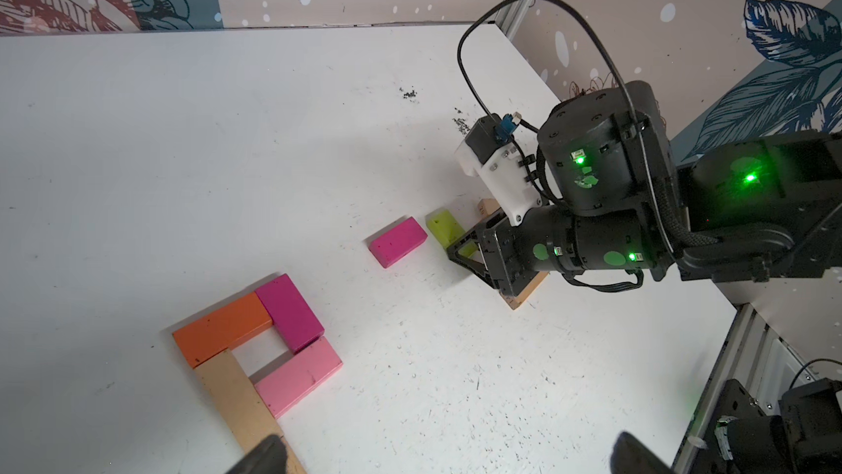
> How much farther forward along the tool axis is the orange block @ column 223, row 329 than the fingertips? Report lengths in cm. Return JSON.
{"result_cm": 14.4}
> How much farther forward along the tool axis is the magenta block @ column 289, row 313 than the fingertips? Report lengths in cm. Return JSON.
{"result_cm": 16.8}
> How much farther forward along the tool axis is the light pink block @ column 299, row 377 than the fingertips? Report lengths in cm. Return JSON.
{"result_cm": 13.2}
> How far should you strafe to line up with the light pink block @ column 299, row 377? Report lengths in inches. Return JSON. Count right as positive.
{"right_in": -4.6}
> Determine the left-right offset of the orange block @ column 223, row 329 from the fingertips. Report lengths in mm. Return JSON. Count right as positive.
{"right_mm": -173}
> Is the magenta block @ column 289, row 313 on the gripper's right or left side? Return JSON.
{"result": "left"}
